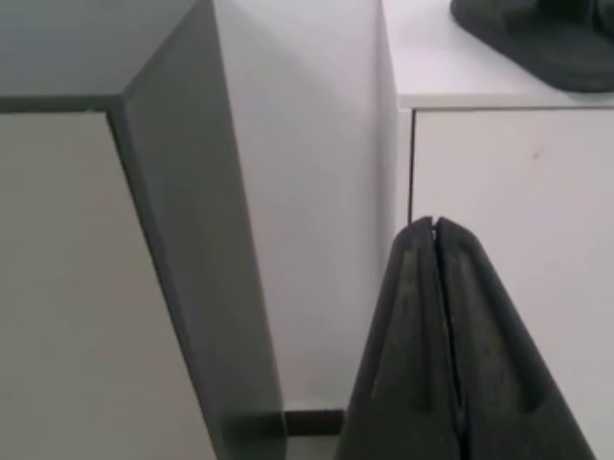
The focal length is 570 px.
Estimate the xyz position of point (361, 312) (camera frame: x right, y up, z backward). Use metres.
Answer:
(0.078, -0.116, -0.790)

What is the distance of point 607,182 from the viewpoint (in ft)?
1.241

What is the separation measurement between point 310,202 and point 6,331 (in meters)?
0.341

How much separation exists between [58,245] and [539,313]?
1.211 ft

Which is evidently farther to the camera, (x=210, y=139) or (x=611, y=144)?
(x=210, y=139)

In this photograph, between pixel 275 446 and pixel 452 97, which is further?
pixel 275 446

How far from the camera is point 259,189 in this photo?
0.687 m

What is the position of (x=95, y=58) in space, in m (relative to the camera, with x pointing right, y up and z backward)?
(-0.138, 0.113, -0.407)

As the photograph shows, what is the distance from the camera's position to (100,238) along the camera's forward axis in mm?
418

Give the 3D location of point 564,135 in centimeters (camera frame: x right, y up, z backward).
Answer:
(17.0, 6.3, -36.1)

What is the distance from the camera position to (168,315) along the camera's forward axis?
1.511 ft

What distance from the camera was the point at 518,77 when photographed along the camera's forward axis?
361 millimetres

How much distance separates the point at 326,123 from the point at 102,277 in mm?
298

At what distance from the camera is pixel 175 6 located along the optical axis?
506mm

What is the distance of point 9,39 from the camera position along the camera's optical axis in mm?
442

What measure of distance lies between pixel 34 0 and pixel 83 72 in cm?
17.6

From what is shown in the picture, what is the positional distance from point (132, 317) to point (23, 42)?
209 mm

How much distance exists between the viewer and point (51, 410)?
53.5 cm

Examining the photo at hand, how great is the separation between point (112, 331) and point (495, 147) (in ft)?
1.067

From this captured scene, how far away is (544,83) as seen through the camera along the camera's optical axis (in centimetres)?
35.4

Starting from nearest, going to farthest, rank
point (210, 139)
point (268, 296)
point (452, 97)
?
point (452, 97), point (210, 139), point (268, 296)

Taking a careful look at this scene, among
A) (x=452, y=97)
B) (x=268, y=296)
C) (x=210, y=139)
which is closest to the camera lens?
(x=452, y=97)

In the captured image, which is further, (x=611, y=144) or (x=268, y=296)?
(x=268, y=296)
